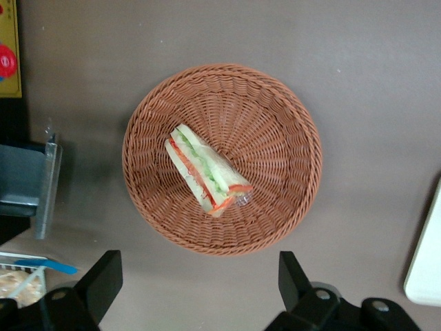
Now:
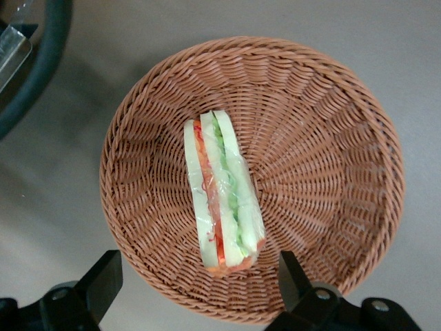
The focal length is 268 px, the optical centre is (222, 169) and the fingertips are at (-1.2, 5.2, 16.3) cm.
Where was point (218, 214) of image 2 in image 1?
[202, 182]
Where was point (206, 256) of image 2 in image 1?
[205, 207]
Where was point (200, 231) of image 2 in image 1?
[196, 196]
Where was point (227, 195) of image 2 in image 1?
[202, 170]
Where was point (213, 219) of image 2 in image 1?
[201, 186]
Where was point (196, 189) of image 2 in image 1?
[186, 176]
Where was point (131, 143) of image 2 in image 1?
[140, 172]
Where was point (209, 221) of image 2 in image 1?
[199, 188]
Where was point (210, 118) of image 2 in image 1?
[176, 132]
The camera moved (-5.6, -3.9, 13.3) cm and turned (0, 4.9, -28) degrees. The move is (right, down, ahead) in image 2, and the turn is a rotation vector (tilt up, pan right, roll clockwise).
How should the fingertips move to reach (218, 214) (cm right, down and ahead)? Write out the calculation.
In image 1: (202, 182)
Lens distortion: small
With the camera's turn undone = (202, 182) rotated by (0, -4.9, 28) degrees = (176, 166)
Shift in y = 166 - 214 = -48 px
Pixels from centre = 166 - 169 = -3 px
Depth = (focal length * move down - pixels from centre * move ahead) / shift = (268 * (-3.9) - (-3) * 13.3) / (-48) = (-1045.2 - (-39.9)) / (-48) = -1005.3 / (-48) = 20.9 cm
Right of the camera = (x - centre x) * depth / focal length = (218 - 222) * 20.9 / 268 = -0.3 cm
Down from the camera = (y - centre y) * depth / focal length = (214 - 169) * 20.9 / 268 = 3.5 cm
From the fingertips = (right, down, depth) - fingertips = (-0.3, 3.5, 20.9) - (-1.2, 5.2, 16.3) = (0.9, -1.7, 4.6) cm
Between the fingers? no
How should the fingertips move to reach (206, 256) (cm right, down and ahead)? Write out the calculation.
In image 1: (205, 207)
Lens distortion: small
With the camera's turn undone = (205, 207) rotated by (0, -4.9, 28) degrees = (167, 189)
Shift in y = 189 - 256 = -67 px
Pixels from centre = 189 - 169 = 20 px
Depth = (focal length * move down - pixels from centre * move ahead) / shift = (268 * (-3.9) - 20 * 13.3) / (-67) = (-1045.2 - 266) / (-67) = -1311.2 / (-67) = 19.6 cm
Right of the camera = (x - centre x) * depth / focal length = (206 - 222) * 19.6 / 268 = -1.2 cm
Down from the camera = (y - centre y) * depth / focal length = (256 - 169) * 19.6 / 268 = 6.4 cm
From the fingertips = (right, down, depth) - fingertips = (-1.2, 6.4, 19.6) - (-1.2, 5.2, 16.3) = (0.0, 1.2, 3.3) cm
Between the fingers? no
